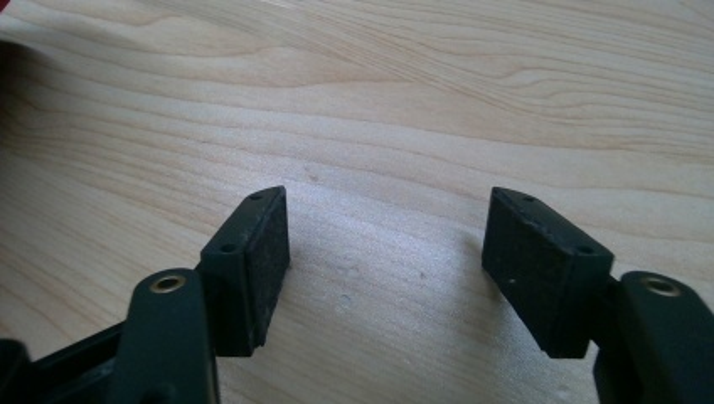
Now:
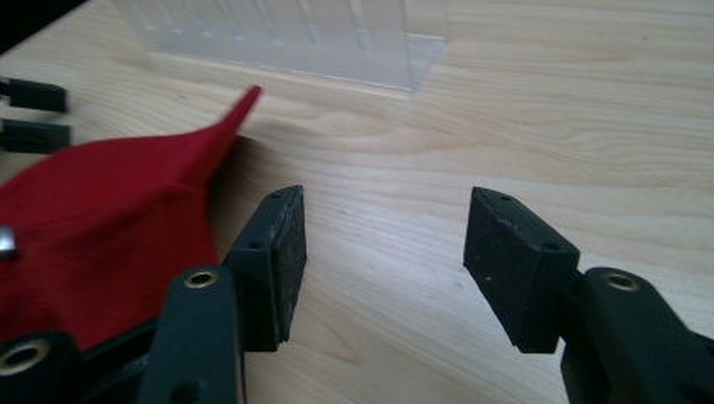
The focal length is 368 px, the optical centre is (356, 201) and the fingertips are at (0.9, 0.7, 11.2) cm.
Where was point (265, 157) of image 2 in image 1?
[51, 80]
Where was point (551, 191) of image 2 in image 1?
[485, 151]
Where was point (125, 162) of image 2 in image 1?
out of view
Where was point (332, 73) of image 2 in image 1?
out of view
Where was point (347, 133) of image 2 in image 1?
[195, 51]
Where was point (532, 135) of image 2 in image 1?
[461, 71]
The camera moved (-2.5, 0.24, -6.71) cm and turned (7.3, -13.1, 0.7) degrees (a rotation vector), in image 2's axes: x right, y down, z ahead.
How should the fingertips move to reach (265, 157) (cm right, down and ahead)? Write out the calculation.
Match in image 1: (51, 80)
Lens distortion: small
With the camera's turn undone = (51, 80) rotated by (-7.3, 13.1, -0.7) degrees = (177, 146)
Parallax in x = 177 - 265 = -88 px
Pixels from centre = 177 - 356 = -179 px
Depth = (focal length · move right - pixels from centre · move ahead) / parallax = (368 · (-2.5) - (-179) · (-6.71)) / (-88) = (-920 - 1201.09) / (-88) = -2121.09 / (-88) = 24.1 cm
Right of the camera = (x - centre x) · depth / focal length = (265 - 356) · 24.1 / 368 = -6.0 cm
Down from the camera = (y - centre y) · depth / focal length = (157 - 201) · 24.1 / 368 = -2.9 cm
Offset = (right, down, depth) - fingertips = (-6.0, -2.9, 24.1) - (0.9, 0.7, 11.2) = (-6.9, -3.6, 12.9) cm
Between the fingers? no
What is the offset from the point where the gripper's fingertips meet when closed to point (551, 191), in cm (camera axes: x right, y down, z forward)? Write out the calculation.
Match in image 1: (485, 151)
Lens distortion: small
With the camera's turn undone = (485, 151) rotated by (-7.3, 13.1, -0.7) degrees = (587, 193)
Parallax in x = 587 - 551 = 36 px
Pixels from centre = 587 - 356 = 231 px
Depth = (focal length · move right - pixels from centre · move ahead) / parallax = (368 · (-2.5) - 231 · (-6.71)) / 36 = (-920 - (-1550.01)) / 36 = 630.01 / 36 = 17.5 cm
Right of the camera = (x - centre x) · depth / focal length = (551 - 356) · 17.5 / 368 = 9.3 cm
Down from the camera = (y - centre y) · depth / focal length = (191 - 201) · 17.5 / 368 = -0.5 cm
Offset = (right, down, depth) - fingertips = (9.3, -0.5, 17.5) - (0.9, 0.7, 11.2) = (8.4, -1.2, 6.3) cm
Between the fingers? no
